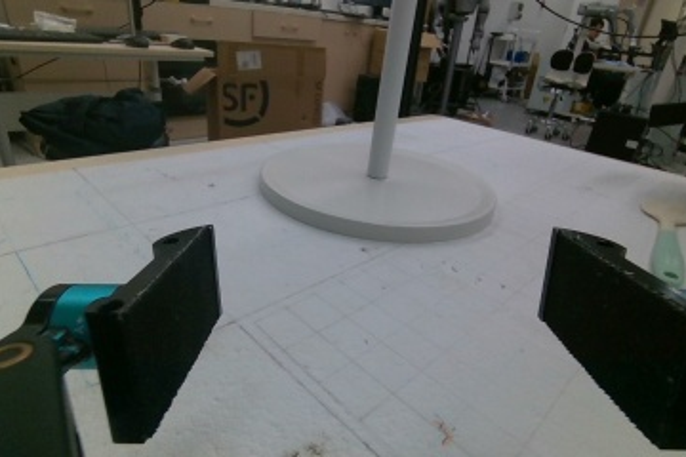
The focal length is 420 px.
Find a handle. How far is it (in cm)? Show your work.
Location: (665, 258)
Opposite edges: (652, 258), (683, 258)
Size in pixels = 683 - 652 = 31 px
Actual size ≈ 2.2 cm
Depth = focal length · actual size / size in pixels = 420 · 2.2 / 31 = 29.8 cm
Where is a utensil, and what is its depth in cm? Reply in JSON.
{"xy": [671, 214], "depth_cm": 39.8}
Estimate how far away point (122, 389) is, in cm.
6.2
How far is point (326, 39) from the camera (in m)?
2.796
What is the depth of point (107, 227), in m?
0.273
